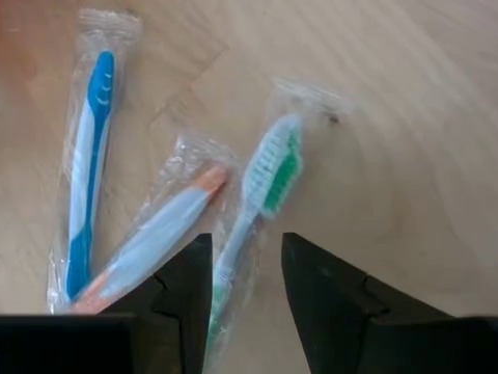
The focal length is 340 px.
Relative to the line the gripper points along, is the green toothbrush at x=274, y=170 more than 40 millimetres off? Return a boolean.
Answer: False
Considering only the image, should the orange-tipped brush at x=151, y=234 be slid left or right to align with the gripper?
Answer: Right
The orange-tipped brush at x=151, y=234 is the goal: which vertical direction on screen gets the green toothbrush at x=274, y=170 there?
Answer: Down
